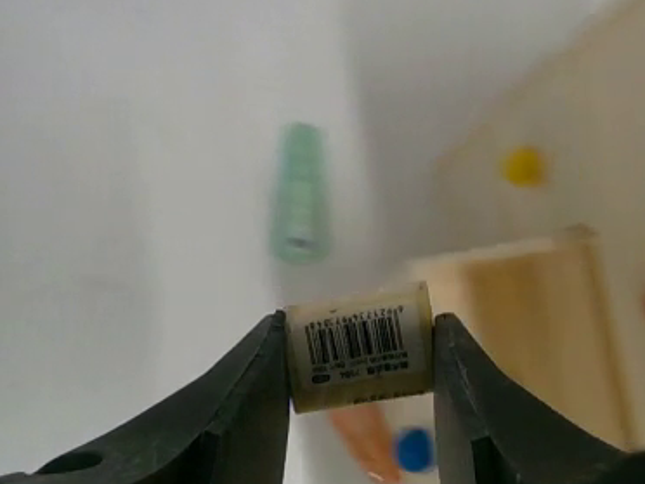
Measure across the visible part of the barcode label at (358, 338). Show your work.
True size ≈ 2.1 cm
Opposite edges: (352, 300), (369, 402)
Apparent size = √((369 − 352)² + (402 − 300)²) = 103 px
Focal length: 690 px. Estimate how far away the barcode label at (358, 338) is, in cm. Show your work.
Depth = focal length × true size ÷ apparent size = 690 × 2.1 ÷ 103 = 14.1 cm
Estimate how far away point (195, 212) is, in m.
0.391
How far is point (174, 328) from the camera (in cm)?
37.6
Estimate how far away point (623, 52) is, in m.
0.235
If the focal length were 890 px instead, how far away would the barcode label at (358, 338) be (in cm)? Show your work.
Depth = focal length × true size ÷ apparent size = 890 × 2.1 ÷ 103 = 18.1 cm
